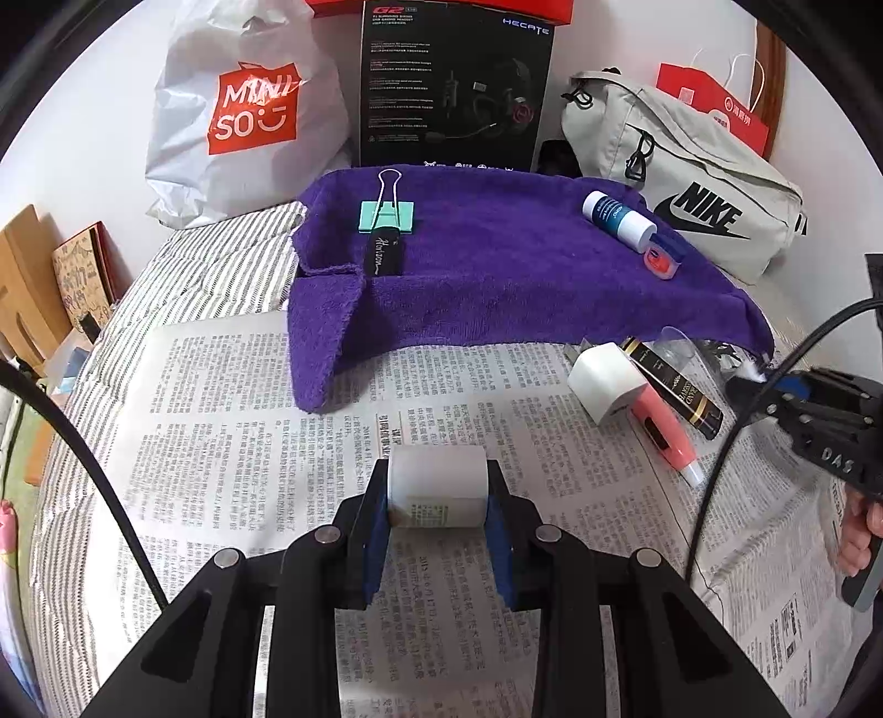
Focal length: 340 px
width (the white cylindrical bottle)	1.2 inches
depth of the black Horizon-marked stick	8.0 inches
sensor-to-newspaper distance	5.0 inches
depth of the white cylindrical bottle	3.9 inches
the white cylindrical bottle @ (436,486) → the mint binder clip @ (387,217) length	8.4 inches
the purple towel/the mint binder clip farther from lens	The mint binder clip
